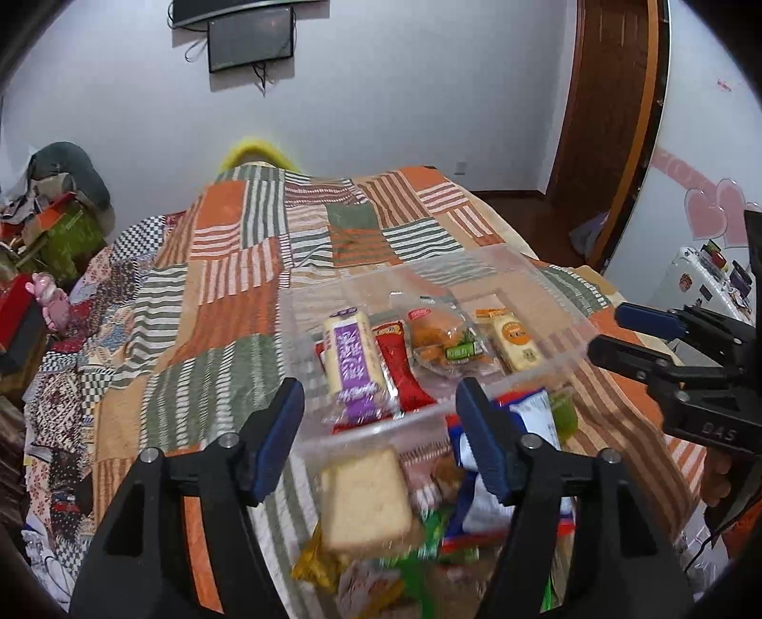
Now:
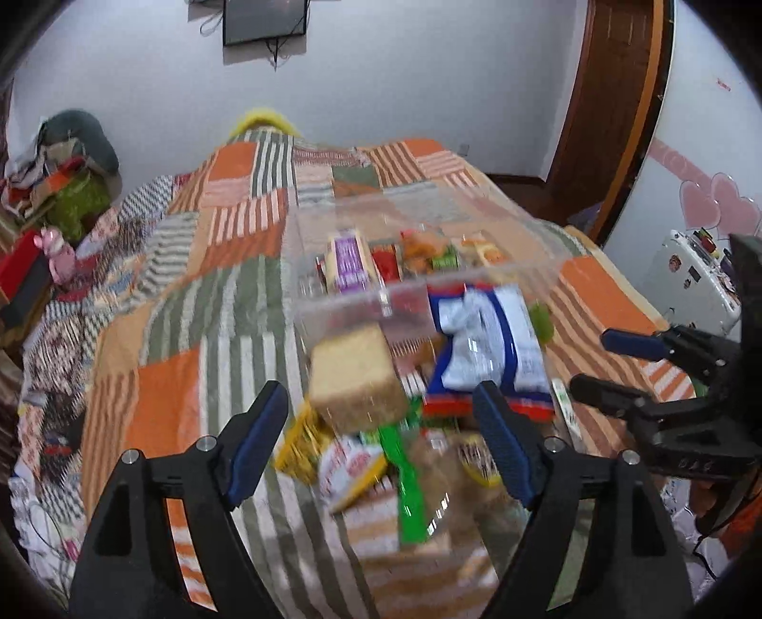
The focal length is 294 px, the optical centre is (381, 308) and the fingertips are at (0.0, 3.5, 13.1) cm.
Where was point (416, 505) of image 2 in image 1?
out of view
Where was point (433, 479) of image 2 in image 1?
[452, 610]
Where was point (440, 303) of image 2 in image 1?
[461, 435]
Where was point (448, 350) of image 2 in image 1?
[469, 489]
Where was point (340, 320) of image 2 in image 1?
[347, 450]
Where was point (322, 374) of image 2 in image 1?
[334, 512]
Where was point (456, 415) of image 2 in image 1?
[477, 545]
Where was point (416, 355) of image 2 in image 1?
[432, 464]
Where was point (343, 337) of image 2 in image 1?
[352, 460]
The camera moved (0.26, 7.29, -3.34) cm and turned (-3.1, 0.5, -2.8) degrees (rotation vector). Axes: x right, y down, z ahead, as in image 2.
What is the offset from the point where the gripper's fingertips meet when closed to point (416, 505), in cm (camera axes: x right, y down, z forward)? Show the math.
In image 1: out of view, so can't triangulate
Estimated depth ≈ 12.0 cm
Right of the camera ≈ 1.7 cm
Down from the camera ≈ 9.8 cm
From the fingertips = (right, down, depth) − fingertips = (1.7, 9.8, 12.0) − (0.0, 3.5, 13.1) = (1.7, 6.3, -1.1) cm
Between the fingers? no
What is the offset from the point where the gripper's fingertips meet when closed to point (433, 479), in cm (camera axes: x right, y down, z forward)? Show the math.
In image 1: (452, 610)
Lens distortion: too large to triangulate
Estimated depth ≈ 13.1 cm
Right of the camera ≈ 2.7 cm
Down from the camera ≈ 8.8 cm
From the fingertips = (right, down, depth) − fingertips = (2.7, 8.8, 13.1) − (0.0, 3.5, 13.1) = (2.7, 5.3, 0.0) cm
Between the fingers? no
